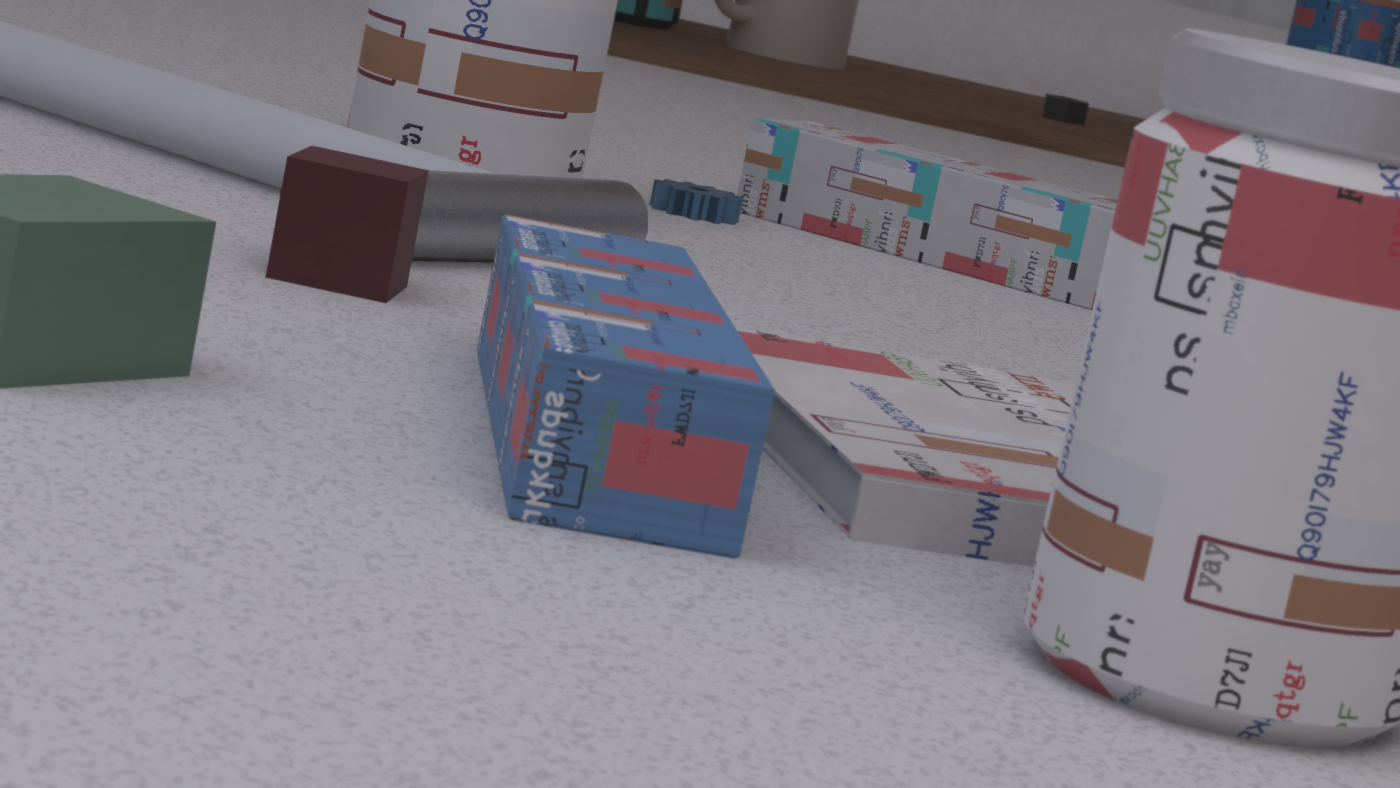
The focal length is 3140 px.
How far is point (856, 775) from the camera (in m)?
0.505
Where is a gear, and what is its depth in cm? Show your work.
Location: (696, 201)
Opposite edges: (652, 193), (740, 211)
Apparent size = √((740 − 652)² + (211 − 193)²) = 90 px
Actual size ≈ 3.3 cm
Depth = focal length × actual size / apparent size = 3140 × 3.3 / 90 = 115.1 cm
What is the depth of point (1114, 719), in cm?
57.2
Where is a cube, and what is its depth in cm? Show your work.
Location: (346, 223)
Opposite edges: (277, 210), (415, 237)
Apparent size = √((415 − 277)² + (237 − 210)²) = 141 px
Actual size ≈ 3.9 cm
Depth = focal length × actual size / apparent size = 3140 × 3.9 / 141 = 86.9 cm
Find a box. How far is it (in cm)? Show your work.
Location: (928, 208)
Opposite edges: (910, 259), (938, 154)
Apparent size = √((938 − 910)² + (259 − 154)²) = 109 px
Actual size ≈ 4.1 cm
Depth = focal length × actual size / apparent size = 3140 × 4.1 / 109 = 118.1 cm
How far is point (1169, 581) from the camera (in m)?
0.571
